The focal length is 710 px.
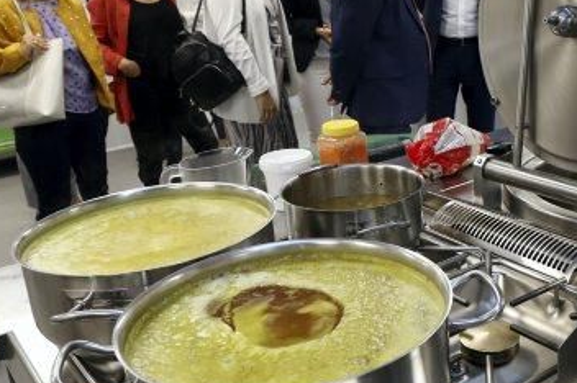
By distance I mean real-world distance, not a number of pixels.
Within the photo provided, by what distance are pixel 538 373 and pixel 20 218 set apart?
4230 millimetres

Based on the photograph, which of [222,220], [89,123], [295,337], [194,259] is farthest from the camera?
[89,123]

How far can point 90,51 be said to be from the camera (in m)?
2.99

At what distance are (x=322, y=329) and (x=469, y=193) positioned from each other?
1.96 feet

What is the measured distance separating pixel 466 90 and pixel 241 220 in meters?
2.46

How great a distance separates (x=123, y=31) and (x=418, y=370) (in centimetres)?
287

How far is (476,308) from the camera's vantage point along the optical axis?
36.0 inches

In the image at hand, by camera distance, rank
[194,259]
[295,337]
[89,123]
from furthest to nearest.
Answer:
[89,123]
[194,259]
[295,337]

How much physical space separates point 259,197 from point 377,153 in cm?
52

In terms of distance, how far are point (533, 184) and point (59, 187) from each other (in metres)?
2.47

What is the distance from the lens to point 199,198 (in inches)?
51.7

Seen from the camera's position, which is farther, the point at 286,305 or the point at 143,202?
the point at 143,202

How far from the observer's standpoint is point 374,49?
2.88 metres

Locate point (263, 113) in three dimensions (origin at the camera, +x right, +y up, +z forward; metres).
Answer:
(-0.10, 0.34, 3.09)

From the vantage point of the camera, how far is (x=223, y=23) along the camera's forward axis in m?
2.94

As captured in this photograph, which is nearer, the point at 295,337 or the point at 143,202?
the point at 295,337

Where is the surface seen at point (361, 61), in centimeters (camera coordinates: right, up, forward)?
(30, 53, 287)

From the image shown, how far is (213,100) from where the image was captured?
9.70ft

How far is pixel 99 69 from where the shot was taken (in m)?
3.01

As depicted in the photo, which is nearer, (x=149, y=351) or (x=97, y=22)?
(x=149, y=351)

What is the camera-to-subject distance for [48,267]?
1.10m

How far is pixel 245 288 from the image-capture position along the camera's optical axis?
93 cm

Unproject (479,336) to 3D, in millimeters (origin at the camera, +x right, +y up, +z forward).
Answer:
(243, -183, 890)
